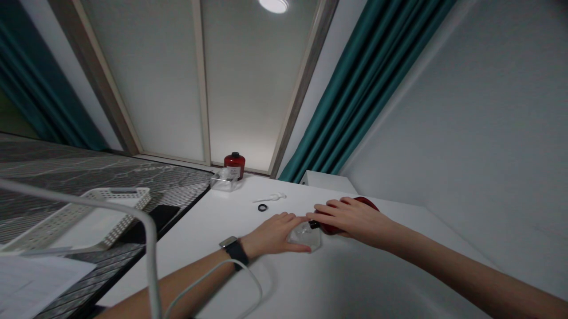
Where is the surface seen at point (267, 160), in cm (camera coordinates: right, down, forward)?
(-20.2, -2.2, 172.1)

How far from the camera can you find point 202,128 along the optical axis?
4.826 feet

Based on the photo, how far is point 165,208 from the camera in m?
0.58

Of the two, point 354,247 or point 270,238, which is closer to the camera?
point 270,238

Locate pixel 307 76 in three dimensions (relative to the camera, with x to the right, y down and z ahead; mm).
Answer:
(163, -792, 970)

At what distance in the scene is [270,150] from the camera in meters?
1.71

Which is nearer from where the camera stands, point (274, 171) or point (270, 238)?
point (270, 238)

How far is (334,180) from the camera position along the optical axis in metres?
1.25

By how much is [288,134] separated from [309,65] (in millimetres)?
635

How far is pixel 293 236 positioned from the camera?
12.42 inches

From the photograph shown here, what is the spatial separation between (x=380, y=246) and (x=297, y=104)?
1.18m

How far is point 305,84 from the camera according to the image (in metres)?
1.01

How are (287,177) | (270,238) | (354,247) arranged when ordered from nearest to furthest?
(270,238) < (354,247) < (287,177)

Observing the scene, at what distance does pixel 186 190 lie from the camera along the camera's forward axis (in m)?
0.70

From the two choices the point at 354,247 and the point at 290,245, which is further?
the point at 354,247

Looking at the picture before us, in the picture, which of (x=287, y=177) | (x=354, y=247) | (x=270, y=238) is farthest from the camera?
(x=287, y=177)

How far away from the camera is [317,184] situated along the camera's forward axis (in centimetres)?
116.1

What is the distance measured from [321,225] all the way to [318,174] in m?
1.00

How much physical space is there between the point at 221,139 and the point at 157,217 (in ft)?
3.91

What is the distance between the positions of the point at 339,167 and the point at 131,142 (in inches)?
95.89

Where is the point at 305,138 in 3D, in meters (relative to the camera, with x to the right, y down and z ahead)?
(0.188, -0.257, 1.184)

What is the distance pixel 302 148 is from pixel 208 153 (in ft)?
3.89

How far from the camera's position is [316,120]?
106.7cm
